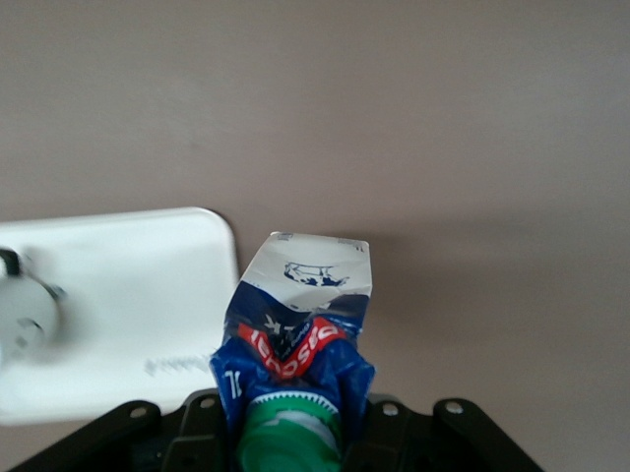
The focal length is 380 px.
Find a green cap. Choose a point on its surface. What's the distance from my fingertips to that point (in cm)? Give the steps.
Where the fingertips would meet: pixel (292, 376), depth ~ 16.4 cm
Green cap: pixel (289, 435), depth ~ 9.8 cm
Ahead = object depth - fingertip depth = 9.8 - 16.4 = -6.6 cm
Right of the fingertips ~ 0.4 cm
Down from the fingertips ~ -0.8 cm
Total distance = sqrt(ahead**2 + right**2 + down**2) = sqrt((-6.6)**2 + 0.4**2 + (-0.8)**2) = 6.7 cm
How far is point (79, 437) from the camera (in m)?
0.101
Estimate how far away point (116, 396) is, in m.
0.424
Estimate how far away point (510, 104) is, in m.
0.374
